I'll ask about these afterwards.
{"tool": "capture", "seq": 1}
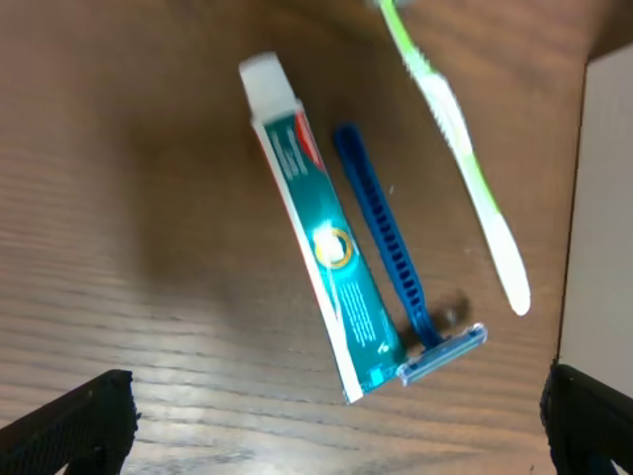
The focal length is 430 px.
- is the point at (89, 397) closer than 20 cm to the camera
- yes
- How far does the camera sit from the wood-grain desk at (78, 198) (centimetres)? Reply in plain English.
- It's roughly 16.9 cm from the lens.
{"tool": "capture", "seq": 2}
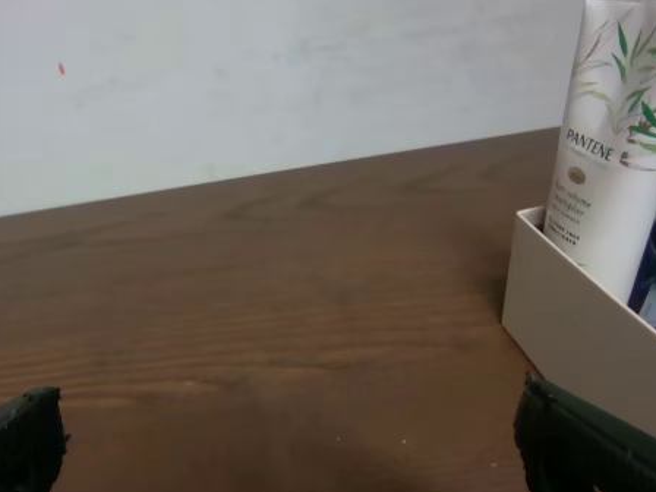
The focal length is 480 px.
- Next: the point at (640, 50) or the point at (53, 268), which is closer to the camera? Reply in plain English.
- The point at (640, 50) is nearer.
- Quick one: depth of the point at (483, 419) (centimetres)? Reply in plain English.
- 28.5 cm, roughly.
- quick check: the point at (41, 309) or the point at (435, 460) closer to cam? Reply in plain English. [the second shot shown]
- The point at (435, 460), I think.
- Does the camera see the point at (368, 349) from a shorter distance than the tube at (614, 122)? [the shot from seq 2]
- no
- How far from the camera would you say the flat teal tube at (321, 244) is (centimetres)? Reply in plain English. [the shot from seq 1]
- The camera is 16.8 cm from the flat teal tube at (321, 244).
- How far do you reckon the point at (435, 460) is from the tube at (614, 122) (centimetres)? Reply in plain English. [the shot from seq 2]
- The distance is about 19.2 cm.
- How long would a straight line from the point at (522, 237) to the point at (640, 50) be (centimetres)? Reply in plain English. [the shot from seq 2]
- My estimate is 11.4 cm.
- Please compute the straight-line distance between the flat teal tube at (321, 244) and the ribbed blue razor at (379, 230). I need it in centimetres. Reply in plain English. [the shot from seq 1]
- Approximately 3.0 cm.
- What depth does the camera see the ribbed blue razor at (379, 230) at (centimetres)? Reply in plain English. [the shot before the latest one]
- Close to 18.4 cm.
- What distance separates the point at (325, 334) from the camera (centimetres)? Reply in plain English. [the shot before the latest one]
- Depth: 18.9 cm.
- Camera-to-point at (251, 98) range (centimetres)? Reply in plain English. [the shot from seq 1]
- I'd say 16.4 cm.
